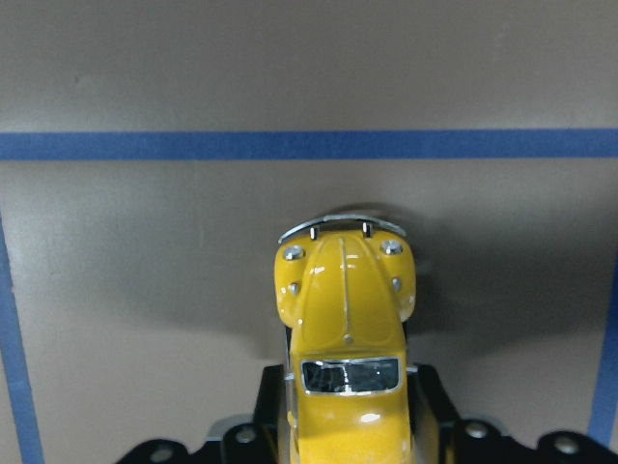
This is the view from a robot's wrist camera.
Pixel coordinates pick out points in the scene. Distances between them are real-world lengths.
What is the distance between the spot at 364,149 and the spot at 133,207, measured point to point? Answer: 88mm
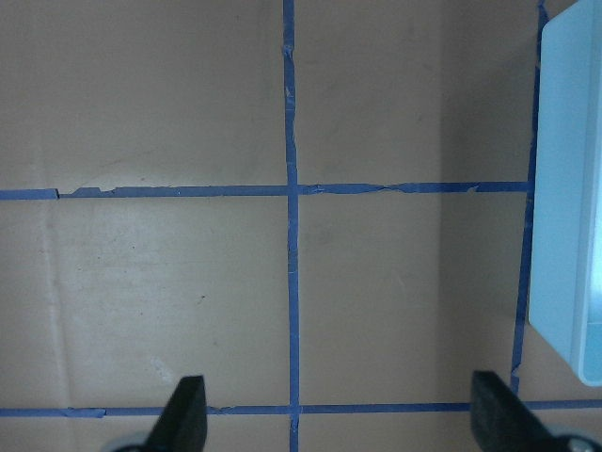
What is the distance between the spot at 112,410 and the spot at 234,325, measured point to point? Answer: 169mm
